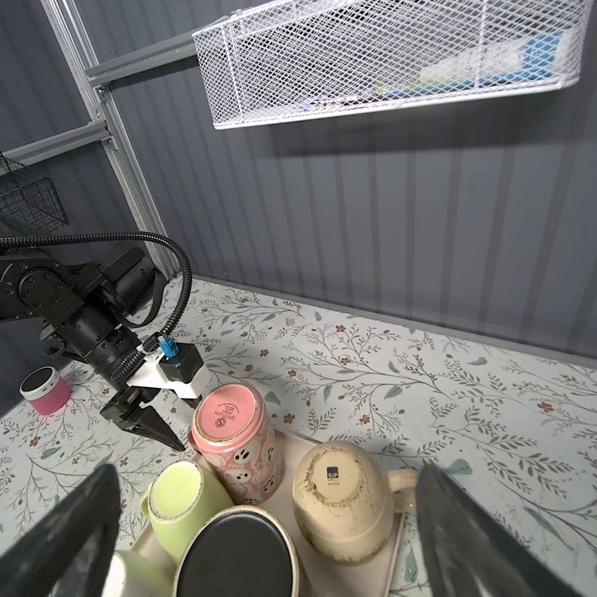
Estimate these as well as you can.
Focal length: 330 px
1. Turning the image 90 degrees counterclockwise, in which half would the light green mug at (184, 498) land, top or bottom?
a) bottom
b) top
a) bottom
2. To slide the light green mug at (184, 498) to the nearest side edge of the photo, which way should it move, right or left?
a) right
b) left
b) left
